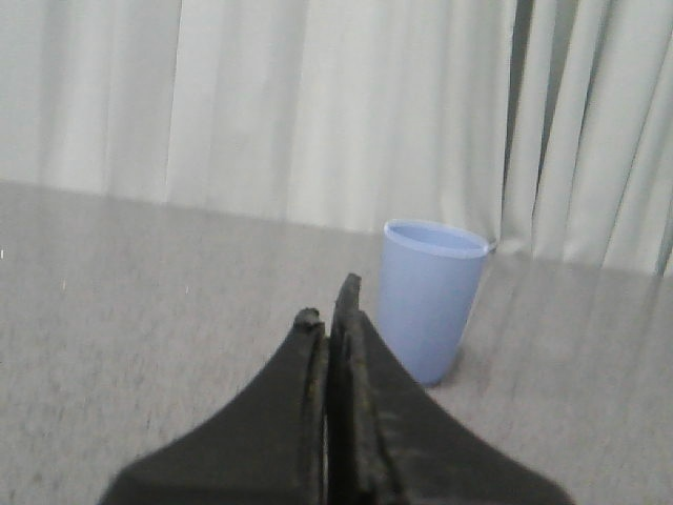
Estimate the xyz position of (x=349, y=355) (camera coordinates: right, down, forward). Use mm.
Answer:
(2, 24, 99)

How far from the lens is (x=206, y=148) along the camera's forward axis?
771 millimetres

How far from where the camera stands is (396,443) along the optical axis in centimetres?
6.8

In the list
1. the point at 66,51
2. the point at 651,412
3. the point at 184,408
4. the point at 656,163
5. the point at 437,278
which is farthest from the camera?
the point at 656,163

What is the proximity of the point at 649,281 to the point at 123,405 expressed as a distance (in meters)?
0.785

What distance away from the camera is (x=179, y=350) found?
15.04 inches

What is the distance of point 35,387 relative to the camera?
31.4 cm

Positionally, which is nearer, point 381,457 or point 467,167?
point 381,457

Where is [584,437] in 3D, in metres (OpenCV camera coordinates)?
(0.168, 0.142, 0.354)

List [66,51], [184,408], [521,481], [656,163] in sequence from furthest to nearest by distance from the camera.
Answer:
[656,163], [66,51], [184,408], [521,481]

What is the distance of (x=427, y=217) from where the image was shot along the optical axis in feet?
2.684

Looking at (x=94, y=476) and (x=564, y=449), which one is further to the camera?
(x=564, y=449)

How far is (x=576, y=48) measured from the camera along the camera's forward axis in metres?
0.749

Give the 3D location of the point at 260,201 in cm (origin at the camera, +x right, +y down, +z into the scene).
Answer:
(-12.0, -4.3, 79.9)

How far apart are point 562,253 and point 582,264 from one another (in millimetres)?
37

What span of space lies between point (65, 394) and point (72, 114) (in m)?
0.560

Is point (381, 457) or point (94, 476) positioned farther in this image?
point (94, 476)

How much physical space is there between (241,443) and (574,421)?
1.226 ft

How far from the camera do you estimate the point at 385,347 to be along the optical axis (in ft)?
0.335

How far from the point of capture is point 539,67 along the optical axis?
74.8 centimetres

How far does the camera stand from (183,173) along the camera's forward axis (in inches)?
30.71

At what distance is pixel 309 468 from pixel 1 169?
0.877 meters
